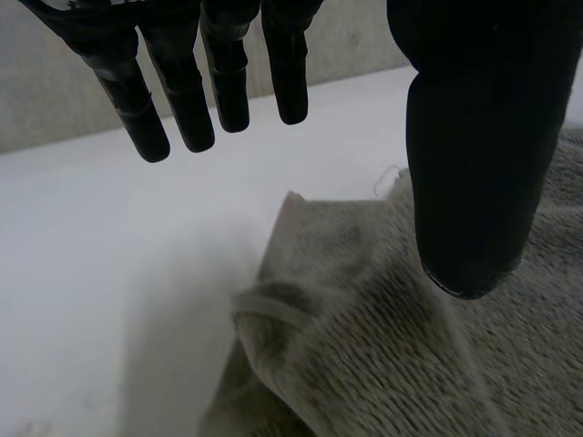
The picture puts the point at (385, 119) at a depth of 0.514 metres.
Looking at the point at (176, 178) and the point at (393, 119), the camera sits closer to the point at (176, 178).
Of the point at (24, 105) and the point at (88, 411), nearest the camera position is the point at (88, 411).
